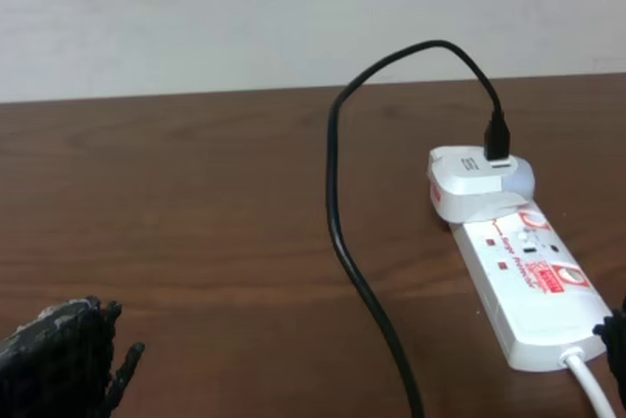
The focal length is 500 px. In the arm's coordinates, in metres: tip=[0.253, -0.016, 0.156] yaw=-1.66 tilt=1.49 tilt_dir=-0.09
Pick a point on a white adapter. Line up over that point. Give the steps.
White adapter: pixel (471, 179)
Where the gripper would land: below the picture
Offset right in the picture ≈ 0.075 m
Offset up in the picture ≈ 0.224 m
Picture right, in the arm's axes = (cos(yaw), sin(yaw)) = (cos(-1.66), sin(-1.66)) = (-0.089, -0.996)
Picture up, in the arm's axes = (-sin(yaw), cos(yaw)) = (0.996, -0.089)
Move = offset right · picture right + offset up · picture up = 0.075 · (-0.089, -0.996) + 0.224 · (0.996, -0.089) = (0.216, -0.095) m
Goal = tip + move = (0.253, -0.016) + (0.216, -0.095) = (0.469, -0.111) m
Distance to move = √(0.216² + (-0.095)²) = 0.236 m
Already lined up (within 0.02 m)? 0.236 ≥ 0.02, so no
